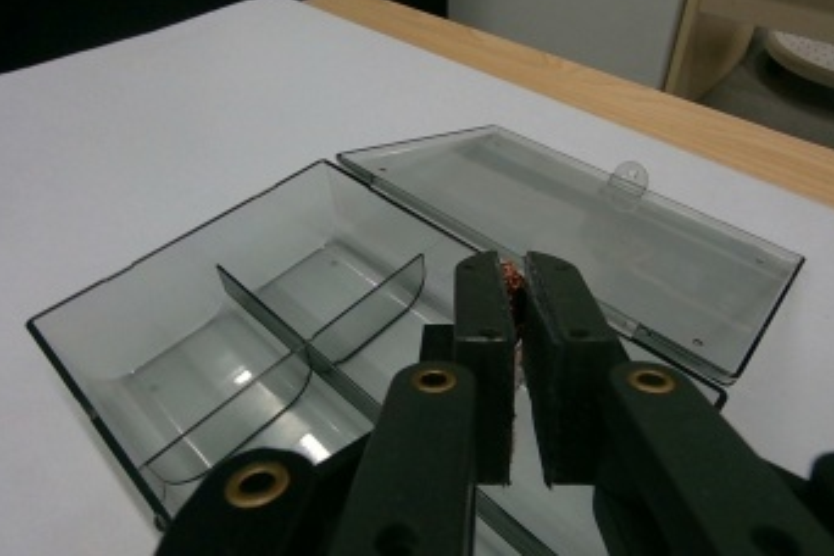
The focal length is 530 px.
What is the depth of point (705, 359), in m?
0.157
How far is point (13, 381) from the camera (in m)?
0.204
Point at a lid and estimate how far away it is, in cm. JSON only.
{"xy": [688, 281], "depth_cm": 23.3}
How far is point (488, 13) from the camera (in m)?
1.490
